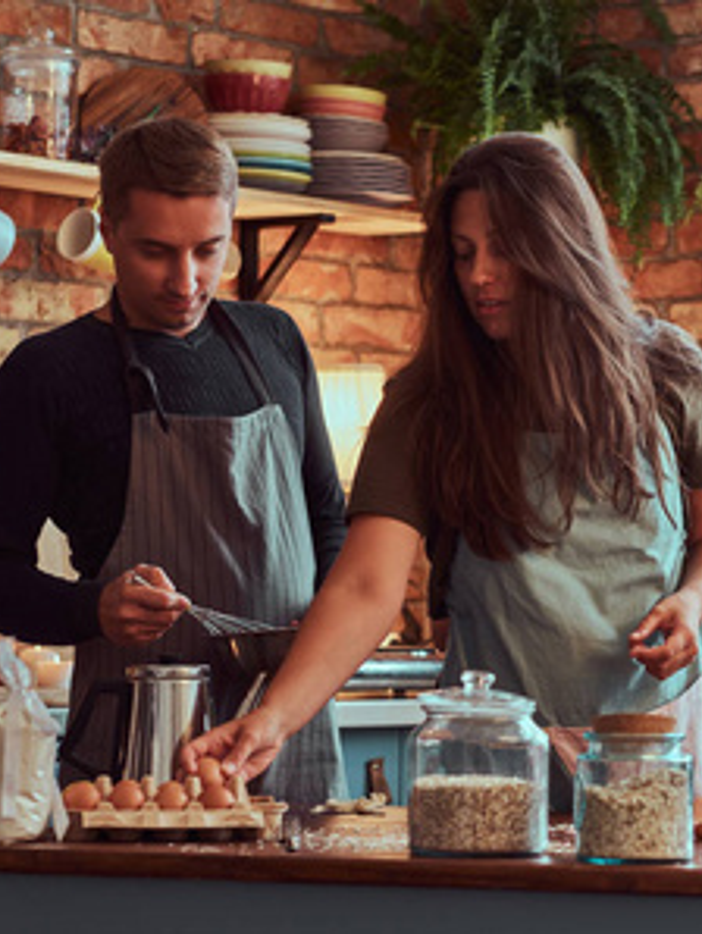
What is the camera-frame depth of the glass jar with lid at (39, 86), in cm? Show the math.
Opposite edges: (42, 28), (41, 156)
Actual size parallel to the image plane ~ 21.8 cm
Size in pixels = sqrt((42 - 41)**2 + (156 - 28)**2) = 128 px
Focal length ~ 2200 px
Distance from the camera = focal length * actual size / size in pixels = 2200 * 21.8 / 128 = 374.7 cm
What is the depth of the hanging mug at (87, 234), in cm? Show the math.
Opposite edges: (98, 202), (98, 272)
Actual size parallel to the image plane ~ 12.1 cm
Size in pixels = 272 - 202 = 70 px
Distance from the camera = focal length * actual size / size in pixels = 2200 * 12.1 / 70 = 380.3 cm
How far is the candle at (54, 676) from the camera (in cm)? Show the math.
Opposite edges: (31, 670), (72, 670)
Actual size parallel to the image plane ~ 6.4 cm
Size in pixels = 72 - 31 = 41 px
Distance from the camera = focal length * actual size / size in pixels = 2200 * 6.4 / 41 = 343.4 cm
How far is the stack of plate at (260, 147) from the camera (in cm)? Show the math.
Opposite edges: (209, 124), (308, 124)
Actual size parallel to the image plane ~ 18.0 cm
Size in pixels = 308 - 209 = 99 px
Distance from the camera = focal length * actual size / size in pixels = 2200 * 18.0 / 99 = 400.0 cm
